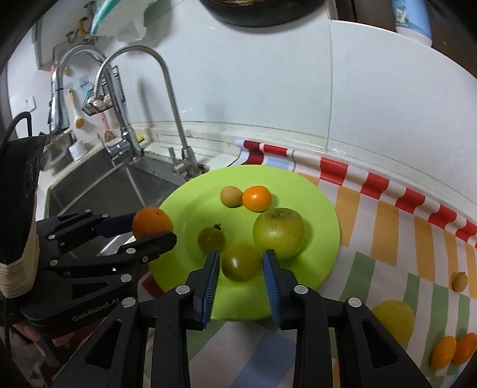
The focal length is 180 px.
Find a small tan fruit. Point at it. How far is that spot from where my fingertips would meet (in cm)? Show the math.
Where the fingertips would meet: at (242, 256), depth ~ 12.9 cm
Small tan fruit: at (231, 196), depth ~ 22.9 cm
Forward = object depth - fingertip depth = 22.9 - 12.9 = 10.0 cm
Right of the fingertips ~ -1.3 cm
Down from the fingertips ~ -4.7 cm
Straight-line distance = sqrt(forward**2 + right**2 + down**2) = sqrt(10.0**2 + (-1.3)**2 + (-4.7)**2) = 11.1 cm
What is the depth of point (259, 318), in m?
0.12
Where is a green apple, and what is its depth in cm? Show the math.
Location: (279, 233)
Edge pixels: (252, 234), (306, 234)
Apparent span = 306 - 252 = 54 px
Real span ~ 5.0 cm
Distance = focal length * real span / apparent span = 180 * 5.0 / 54 = 16.7 cm
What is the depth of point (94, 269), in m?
0.09
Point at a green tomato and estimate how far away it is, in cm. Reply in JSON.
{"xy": [241, 263], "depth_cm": 10.8}
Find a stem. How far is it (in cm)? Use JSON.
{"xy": [217, 226], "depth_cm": 19.3}
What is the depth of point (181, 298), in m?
0.07
